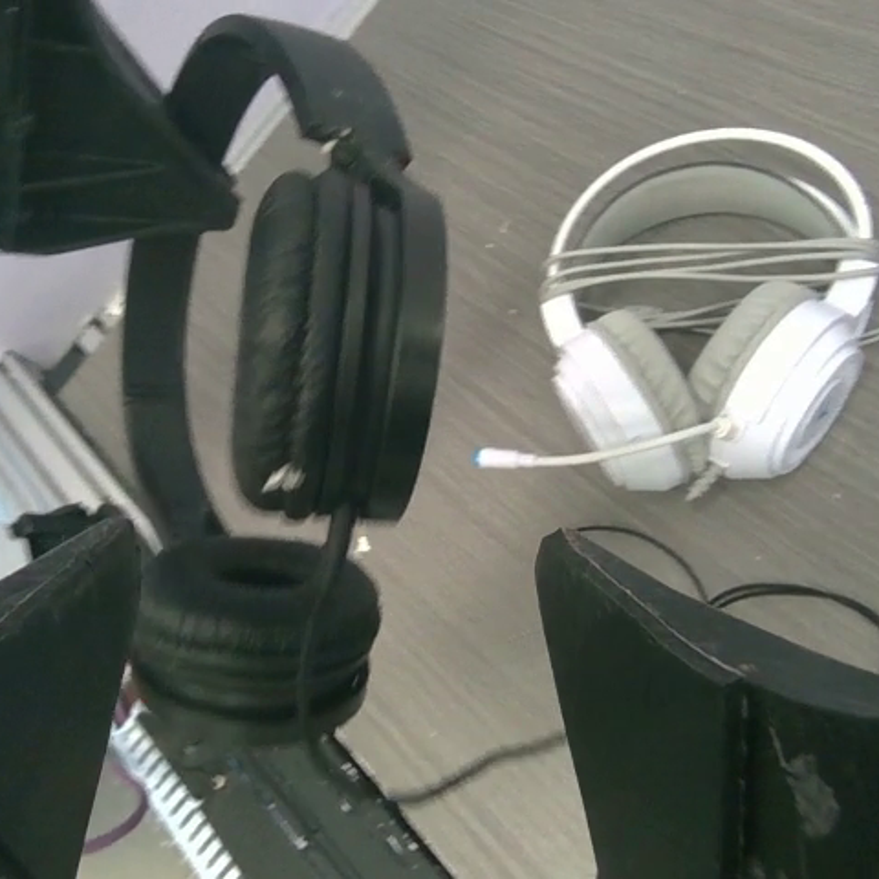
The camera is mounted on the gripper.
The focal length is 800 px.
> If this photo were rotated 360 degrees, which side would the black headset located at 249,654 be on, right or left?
Left.
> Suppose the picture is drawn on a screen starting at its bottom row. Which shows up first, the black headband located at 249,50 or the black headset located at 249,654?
The black headset.
